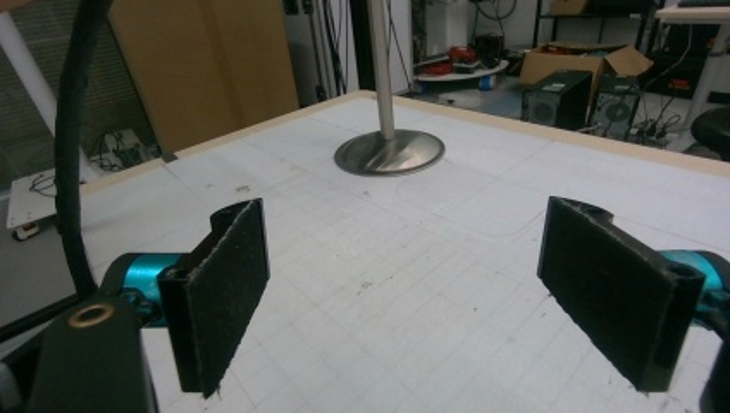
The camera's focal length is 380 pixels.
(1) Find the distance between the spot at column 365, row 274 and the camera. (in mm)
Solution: Maybe 304 mm.
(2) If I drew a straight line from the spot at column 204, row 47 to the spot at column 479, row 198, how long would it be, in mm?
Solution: That's roughly 1655 mm.
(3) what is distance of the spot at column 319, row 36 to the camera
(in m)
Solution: Maybe 2.09 m.
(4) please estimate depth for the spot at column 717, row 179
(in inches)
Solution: Roughly 14 in.
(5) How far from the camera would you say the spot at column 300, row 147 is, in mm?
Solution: Approximately 553 mm.
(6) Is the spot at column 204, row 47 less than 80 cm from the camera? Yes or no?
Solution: No
